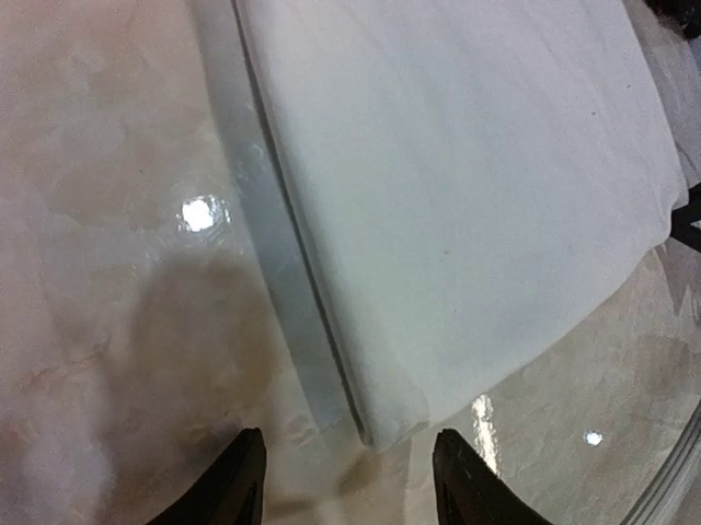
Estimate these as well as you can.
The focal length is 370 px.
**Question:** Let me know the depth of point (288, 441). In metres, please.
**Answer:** It's roughly 0.099 metres from the lens.

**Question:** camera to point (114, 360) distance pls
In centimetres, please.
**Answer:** It's roughly 8.2 centimetres from the lens.

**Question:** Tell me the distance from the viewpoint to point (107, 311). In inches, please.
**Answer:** Maybe 3.3 inches.

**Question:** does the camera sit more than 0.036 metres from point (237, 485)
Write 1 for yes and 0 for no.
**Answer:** 1

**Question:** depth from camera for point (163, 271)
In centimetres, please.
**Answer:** It's about 8.9 centimetres away.

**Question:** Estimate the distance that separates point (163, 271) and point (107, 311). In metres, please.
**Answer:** They're about 0.019 metres apart.

